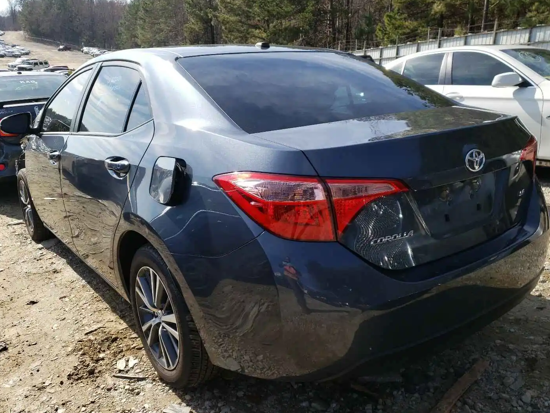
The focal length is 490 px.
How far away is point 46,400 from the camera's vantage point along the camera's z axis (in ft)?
8.10

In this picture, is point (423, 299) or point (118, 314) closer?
point (423, 299)

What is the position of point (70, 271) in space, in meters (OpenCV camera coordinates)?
(-1.71, 0.54, 4.10)

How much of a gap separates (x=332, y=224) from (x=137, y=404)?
57.4 inches

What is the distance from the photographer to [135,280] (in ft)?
8.19

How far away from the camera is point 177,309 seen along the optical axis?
2.14 m

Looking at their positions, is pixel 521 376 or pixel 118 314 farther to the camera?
pixel 118 314

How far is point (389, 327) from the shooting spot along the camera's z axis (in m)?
1.69

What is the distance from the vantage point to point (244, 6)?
44.3 metres

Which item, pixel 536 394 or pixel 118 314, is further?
pixel 118 314

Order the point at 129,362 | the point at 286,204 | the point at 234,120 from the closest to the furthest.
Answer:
the point at 286,204 < the point at 234,120 < the point at 129,362

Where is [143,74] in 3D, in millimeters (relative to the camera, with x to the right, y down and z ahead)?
(-690, -695, 2590)

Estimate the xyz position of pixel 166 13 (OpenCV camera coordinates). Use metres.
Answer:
(-16.74, -29.79, 76.39)

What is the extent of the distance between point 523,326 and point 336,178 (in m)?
1.85

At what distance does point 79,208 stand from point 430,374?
2.22 m

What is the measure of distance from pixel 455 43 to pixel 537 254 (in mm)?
29263

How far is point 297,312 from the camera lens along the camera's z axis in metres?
1.68

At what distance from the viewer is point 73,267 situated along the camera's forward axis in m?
4.16

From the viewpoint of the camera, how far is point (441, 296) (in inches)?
70.0

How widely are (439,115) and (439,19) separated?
36500 mm

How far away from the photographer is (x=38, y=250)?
463 centimetres

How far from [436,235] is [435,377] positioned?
37.6 inches

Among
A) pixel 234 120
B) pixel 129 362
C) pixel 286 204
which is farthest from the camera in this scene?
pixel 129 362
